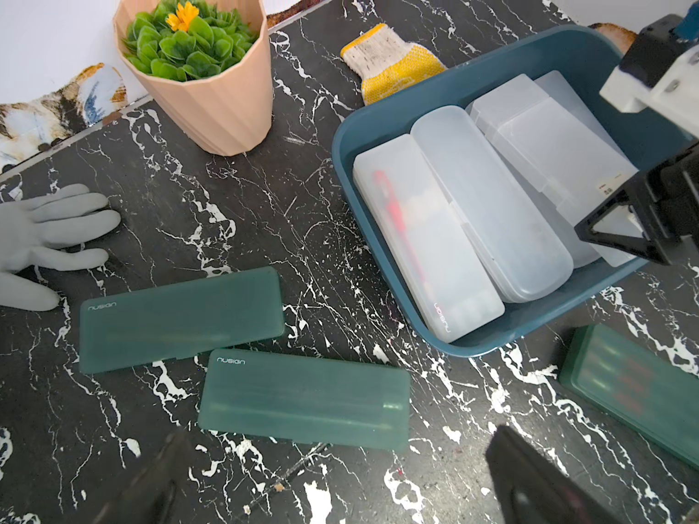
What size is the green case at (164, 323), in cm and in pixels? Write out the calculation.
Physical size ~ 19.4 cm
Edge pixels: (80, 339), (281, 302)
Apparent size = sqrt((281 - 80)**2 + (339 - 302)**2) = 204 px
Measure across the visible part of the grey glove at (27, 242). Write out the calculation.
Physical size ~ 11.8 cm
Edge pixels: (16, 201), (46, 310)
Apparent size = sqrt((46 - 16)**2 + (310 - 201)**2) = 113 px
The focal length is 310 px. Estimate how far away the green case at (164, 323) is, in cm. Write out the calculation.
Distance = focal length * physical size / apparent size = 310 * 19.4 / 204 = 29.5 cm
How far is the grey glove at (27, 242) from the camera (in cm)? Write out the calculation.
Distance = focal length * physical size / apparent size = 310 * 11.8 / 113 = 32.4 cm
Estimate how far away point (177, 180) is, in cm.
37.1
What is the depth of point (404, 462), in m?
0.300
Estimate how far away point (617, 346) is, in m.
0.308
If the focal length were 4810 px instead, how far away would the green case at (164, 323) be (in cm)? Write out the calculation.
Distance = focal length * physical size / apparent size = 4810 * 19.4 / 204 = 457.4 cm
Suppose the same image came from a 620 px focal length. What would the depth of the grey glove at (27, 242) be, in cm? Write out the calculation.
Distance = focal length * physical size / apparent size = 620 * 11.8 / 113 = 64.7 cm
